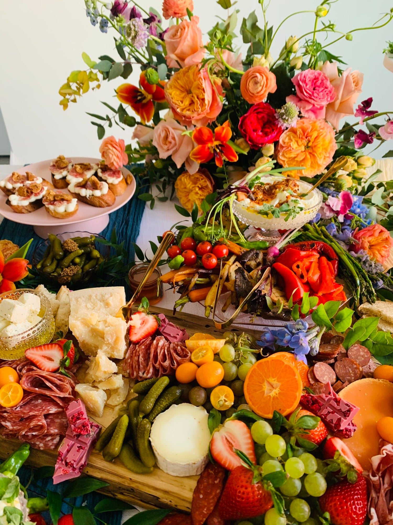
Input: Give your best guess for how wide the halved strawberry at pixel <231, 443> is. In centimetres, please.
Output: Roughly 4.7 cm.
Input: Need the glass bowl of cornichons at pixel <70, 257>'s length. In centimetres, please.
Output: Roughly 11.3 cm.
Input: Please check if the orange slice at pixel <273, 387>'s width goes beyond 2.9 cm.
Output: Yes.
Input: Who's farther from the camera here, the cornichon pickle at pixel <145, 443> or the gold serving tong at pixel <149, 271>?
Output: The gold serving tong.
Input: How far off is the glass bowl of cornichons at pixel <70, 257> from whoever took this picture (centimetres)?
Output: Roughly 86.9 cm.
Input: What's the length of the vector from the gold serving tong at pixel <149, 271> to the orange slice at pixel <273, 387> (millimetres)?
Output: Roughly 222 mm.
